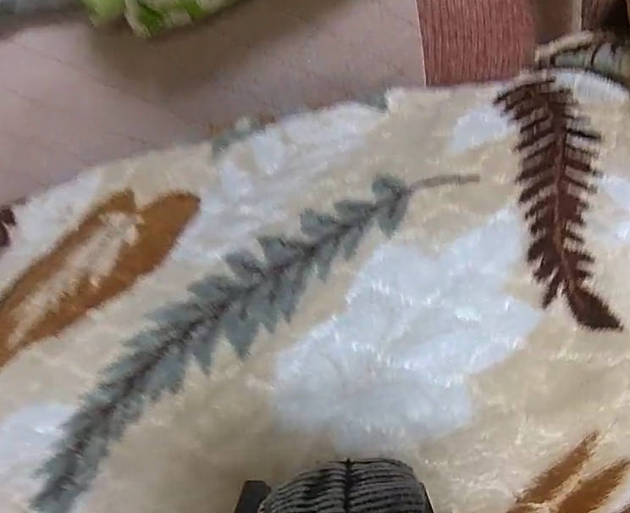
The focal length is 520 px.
What's the distance to the surface at [351, 142] from the camera position?
Answer: 32.2 cm
What's the distance to the surface at [200, 127] from the camera position?
Answer: 36.2 cm
What's the distance to the surface at [427, 129] from the camera position?
Answer: 31.8 cm
What's the distance to the surface at [335, 137] from the camera position?
Answer: 32.8 cm
What's the distance to the surface at [409, 410] from the camera position?
Answer: 18.0 cm
What's the distance to the surface at [59, 390] from the camera position?
Answer: 22.9 cm
how far apart the surface at [59, 390] and the surface at [409, 410]
Answer: 16.8 cm
depth of the surface at [283, 366]
Answer: 20.7 cm
